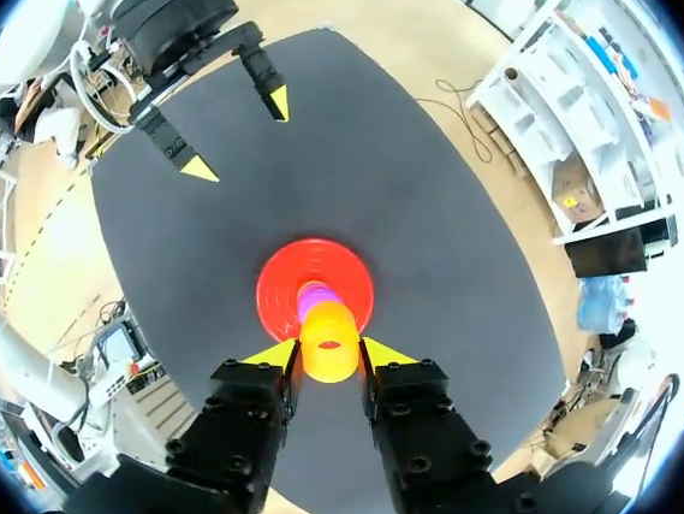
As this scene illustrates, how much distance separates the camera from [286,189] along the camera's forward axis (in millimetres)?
382

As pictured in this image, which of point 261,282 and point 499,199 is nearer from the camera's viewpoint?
point 261,282

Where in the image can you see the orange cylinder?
(329, 343)

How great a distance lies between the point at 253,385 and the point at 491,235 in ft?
1.55

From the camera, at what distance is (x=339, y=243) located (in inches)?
15.12

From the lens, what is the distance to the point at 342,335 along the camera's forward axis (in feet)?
0.34

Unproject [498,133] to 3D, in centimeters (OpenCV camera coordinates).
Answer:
(98.1, -76.5, 123.0)

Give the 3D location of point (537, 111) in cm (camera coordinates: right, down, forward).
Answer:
(112.3, -81.6, 93.9)

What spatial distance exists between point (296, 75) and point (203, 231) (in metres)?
0.35

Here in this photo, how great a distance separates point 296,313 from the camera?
342 mm

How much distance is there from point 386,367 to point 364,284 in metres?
0.28

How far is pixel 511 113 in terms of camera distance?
105.4 centimetres

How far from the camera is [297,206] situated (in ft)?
1.25

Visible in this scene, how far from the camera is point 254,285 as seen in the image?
14.25 inches

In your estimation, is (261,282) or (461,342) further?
(461,342)

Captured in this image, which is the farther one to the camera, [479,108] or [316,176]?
[479,108]

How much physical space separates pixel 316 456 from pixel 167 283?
39.1 cm

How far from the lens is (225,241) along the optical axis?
362 mm
